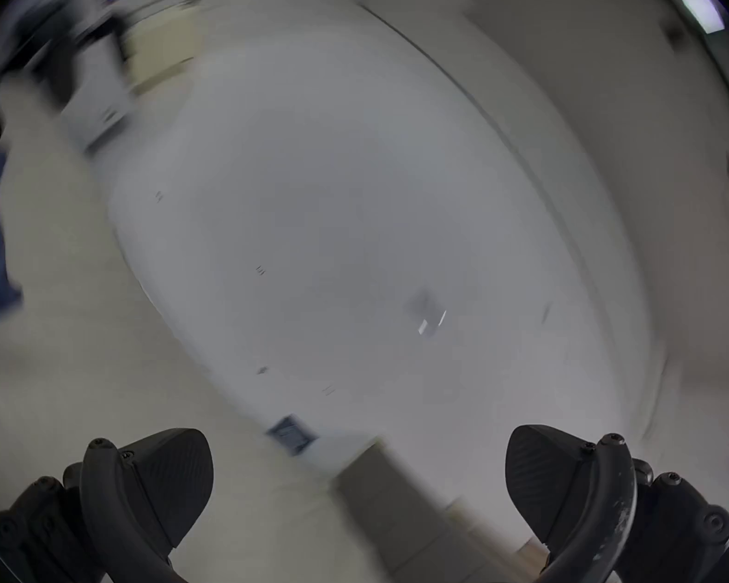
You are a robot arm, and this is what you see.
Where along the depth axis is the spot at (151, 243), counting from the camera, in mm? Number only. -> 947
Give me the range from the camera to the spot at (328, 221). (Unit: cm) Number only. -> 122
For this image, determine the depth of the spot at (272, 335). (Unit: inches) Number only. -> 43
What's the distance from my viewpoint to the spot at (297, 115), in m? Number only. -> 1.23
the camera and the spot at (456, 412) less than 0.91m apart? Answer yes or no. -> No
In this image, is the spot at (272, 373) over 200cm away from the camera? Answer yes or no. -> No
